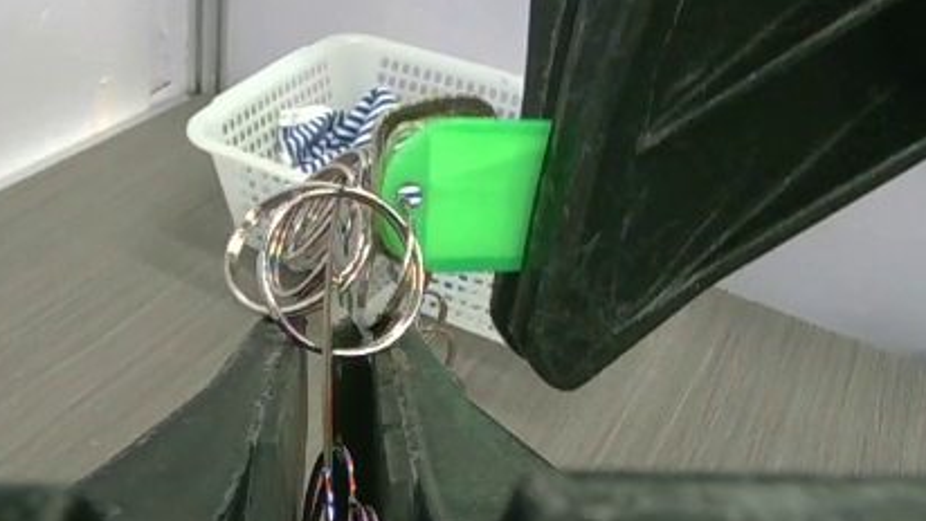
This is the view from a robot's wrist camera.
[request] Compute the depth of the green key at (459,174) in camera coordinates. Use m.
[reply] 0.135 m
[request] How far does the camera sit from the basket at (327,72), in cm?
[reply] 86.8 cm
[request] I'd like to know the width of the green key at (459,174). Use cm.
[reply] 2.2 cm
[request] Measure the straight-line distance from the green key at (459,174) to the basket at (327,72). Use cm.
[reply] 74.4 cm
